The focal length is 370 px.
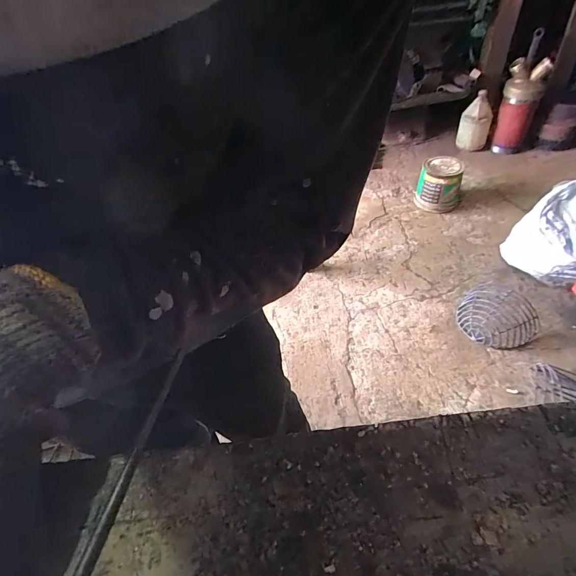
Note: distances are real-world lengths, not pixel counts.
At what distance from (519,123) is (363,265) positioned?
1.01 metres

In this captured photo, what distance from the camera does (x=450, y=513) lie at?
0.16 meters

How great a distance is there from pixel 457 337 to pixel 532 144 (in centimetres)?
112.8

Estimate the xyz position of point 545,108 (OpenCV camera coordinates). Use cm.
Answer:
(119.6, -83.6, 173.9)

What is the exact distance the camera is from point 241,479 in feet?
0.59

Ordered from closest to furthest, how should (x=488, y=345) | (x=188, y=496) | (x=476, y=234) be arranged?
1. (x=188, y=496)
2. (x=488, y=345)
3. (x=476, y=234)

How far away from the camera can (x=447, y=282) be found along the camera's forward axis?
4.690 feet

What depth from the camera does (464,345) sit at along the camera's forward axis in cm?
123.8

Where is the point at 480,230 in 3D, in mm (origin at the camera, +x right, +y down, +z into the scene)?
(817, -243, 1585)

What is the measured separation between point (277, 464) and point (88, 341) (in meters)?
0.11

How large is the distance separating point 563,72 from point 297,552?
2.23 m

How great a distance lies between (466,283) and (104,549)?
143.0 centimetres

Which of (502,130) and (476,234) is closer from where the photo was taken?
(476,234)

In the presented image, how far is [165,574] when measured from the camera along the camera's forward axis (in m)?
0.16

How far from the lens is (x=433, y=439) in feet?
0.59

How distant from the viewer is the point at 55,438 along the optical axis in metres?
0.17

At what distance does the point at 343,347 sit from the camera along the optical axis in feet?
4.20

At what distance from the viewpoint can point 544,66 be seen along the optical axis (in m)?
1.60

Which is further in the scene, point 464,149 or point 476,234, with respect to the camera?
point 464,149

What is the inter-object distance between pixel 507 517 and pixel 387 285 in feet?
4.34

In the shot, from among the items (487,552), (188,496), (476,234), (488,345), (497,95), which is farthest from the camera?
(497,95)

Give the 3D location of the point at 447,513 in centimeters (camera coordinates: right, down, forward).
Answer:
(6.9, 9.7, 16.1)
